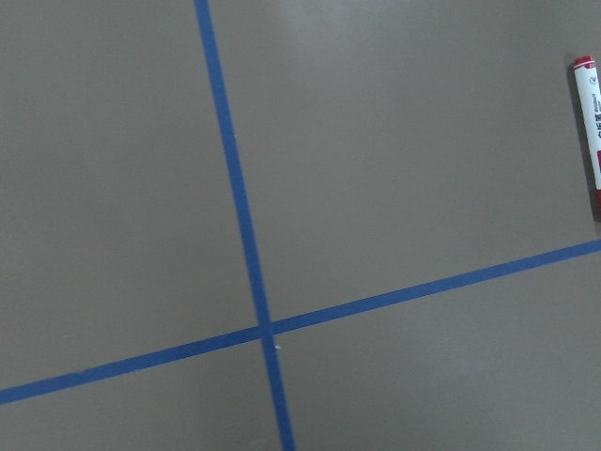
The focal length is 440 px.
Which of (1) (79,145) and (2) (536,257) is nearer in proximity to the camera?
(1) (79,145)

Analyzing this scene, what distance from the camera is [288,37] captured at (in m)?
0.338

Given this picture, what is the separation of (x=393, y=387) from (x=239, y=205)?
0.194 m

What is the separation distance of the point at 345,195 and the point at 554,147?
0.193 meters

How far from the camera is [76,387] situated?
31.4cm

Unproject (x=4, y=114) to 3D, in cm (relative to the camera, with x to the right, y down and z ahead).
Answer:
(-20.7, -7.9, 30.4)

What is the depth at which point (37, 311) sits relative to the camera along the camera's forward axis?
0.309m

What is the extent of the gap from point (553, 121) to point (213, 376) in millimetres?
355

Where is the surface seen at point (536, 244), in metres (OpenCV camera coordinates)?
(0.204, 0.015, 0.377)

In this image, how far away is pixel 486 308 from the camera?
37.0 cm

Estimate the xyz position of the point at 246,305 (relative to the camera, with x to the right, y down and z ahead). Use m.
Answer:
(-0.041, 0.060, 0.334)

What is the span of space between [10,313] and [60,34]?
201 mm

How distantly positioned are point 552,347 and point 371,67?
0.942 ft

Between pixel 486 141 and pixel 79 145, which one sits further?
pixel 486 141

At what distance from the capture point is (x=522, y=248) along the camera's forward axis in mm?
375

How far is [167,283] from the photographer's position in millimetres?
324

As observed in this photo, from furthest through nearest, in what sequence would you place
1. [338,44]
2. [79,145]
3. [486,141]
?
[486,141], [338,44], [79,145]

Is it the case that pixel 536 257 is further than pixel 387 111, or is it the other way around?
pixel 536 257

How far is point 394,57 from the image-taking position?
35.3cm

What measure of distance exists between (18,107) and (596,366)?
0.516 metres

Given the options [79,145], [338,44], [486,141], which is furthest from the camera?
[486,141]

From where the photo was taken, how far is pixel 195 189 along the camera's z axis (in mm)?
326

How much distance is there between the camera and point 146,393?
32.2 cm
